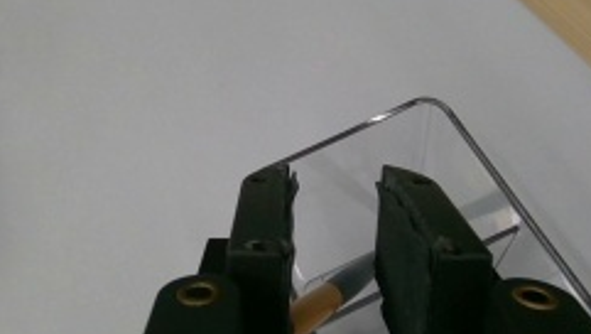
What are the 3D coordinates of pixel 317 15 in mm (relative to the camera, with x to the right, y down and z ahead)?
(13, -87, 308)

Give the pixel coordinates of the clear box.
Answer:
[484, 195]

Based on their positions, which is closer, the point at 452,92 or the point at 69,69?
the point at 452,92

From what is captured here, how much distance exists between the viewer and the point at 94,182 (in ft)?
0.892

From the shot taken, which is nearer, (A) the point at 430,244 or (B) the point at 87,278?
(A) the point at 430,244

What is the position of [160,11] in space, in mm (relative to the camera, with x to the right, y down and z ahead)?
(-83, -96, 325)

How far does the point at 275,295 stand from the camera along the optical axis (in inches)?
3.02

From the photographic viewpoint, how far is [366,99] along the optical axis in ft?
0.906

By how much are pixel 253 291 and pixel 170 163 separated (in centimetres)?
20.5

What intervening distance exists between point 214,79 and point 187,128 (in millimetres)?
34

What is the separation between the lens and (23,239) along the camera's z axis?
0.261m

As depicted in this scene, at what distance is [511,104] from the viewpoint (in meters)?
0.269

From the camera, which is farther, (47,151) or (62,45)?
(62,45)

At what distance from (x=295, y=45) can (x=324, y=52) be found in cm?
1.8

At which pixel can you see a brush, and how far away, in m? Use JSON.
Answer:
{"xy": [327, 300], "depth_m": 0.104}

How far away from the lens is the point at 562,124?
262 mm

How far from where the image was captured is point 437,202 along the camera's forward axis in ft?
0.294

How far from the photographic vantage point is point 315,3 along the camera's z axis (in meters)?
0.313

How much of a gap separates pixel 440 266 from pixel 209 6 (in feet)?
0.924
